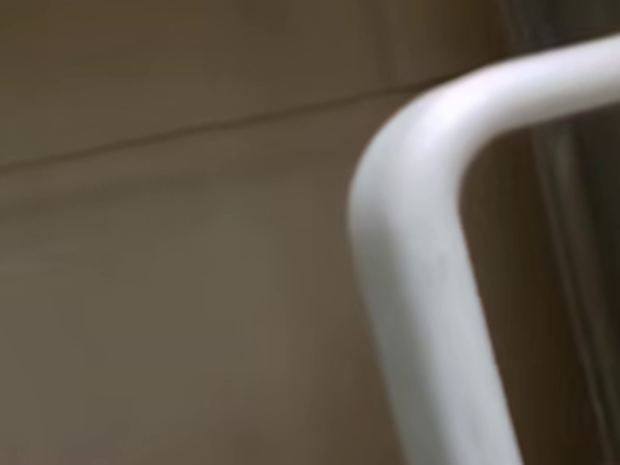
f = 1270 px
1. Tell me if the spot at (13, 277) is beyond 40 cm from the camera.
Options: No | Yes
No
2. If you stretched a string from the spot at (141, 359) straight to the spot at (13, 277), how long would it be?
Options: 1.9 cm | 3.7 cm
3.7 cm
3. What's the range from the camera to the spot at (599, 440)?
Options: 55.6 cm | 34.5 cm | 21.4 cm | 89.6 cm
34.5 cm
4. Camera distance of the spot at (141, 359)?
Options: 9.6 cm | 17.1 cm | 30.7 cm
30.7 cm
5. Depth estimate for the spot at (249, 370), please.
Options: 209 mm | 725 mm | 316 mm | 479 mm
316 mm
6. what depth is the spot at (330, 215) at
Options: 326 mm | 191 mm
326 mm
